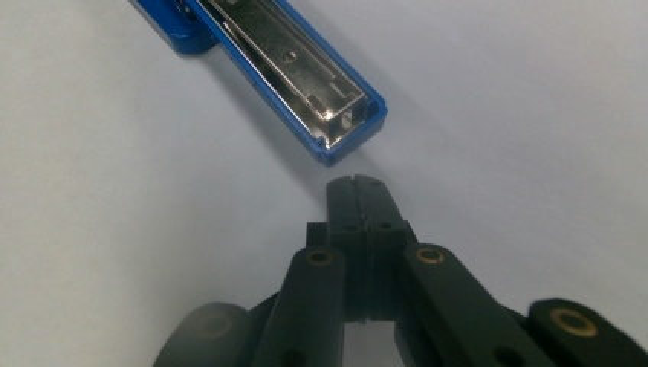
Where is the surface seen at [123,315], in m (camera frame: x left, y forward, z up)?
(0.070, 0.115, -0.046)

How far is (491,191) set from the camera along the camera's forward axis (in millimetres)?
121

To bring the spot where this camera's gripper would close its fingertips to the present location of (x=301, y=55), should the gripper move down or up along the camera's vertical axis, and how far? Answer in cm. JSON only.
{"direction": "up", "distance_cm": 4.4}

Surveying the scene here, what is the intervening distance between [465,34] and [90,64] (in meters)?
0.16

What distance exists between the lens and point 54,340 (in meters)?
0.11

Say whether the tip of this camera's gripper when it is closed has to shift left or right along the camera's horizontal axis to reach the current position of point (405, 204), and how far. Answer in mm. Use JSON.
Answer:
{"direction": "right", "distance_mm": 21}

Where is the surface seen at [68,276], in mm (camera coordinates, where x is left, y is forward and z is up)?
(93, 119, -34)

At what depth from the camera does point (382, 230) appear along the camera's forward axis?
0.08m

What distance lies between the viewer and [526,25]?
5.48 inches

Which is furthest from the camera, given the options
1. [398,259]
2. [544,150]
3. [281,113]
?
[544,150]

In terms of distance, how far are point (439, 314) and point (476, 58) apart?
0.12 metres

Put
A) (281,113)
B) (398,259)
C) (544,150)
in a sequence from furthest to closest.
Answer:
(544,150) > (281,113) > (398,259)

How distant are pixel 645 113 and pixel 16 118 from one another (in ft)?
0.83

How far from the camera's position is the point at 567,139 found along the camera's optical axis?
125 mm

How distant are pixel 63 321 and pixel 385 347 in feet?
0.37

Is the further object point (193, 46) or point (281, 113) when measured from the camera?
point (193, 46)

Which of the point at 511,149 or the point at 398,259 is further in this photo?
the point at 511,149

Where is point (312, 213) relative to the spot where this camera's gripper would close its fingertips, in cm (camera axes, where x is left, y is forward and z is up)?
(1.3, 0.9, -0.4)

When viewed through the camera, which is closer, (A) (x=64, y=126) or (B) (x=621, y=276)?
(B) (x=621, y=276)

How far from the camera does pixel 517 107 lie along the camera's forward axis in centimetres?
12.9

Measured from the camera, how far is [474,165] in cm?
12.4

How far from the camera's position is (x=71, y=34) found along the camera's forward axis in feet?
0.49

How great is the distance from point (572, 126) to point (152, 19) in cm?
17.4

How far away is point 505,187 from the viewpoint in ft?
0.40

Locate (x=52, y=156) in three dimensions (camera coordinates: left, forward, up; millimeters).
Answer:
(109, 133, 11)

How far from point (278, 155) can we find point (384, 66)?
0.187 feet

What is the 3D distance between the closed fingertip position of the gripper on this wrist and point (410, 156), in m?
0.03
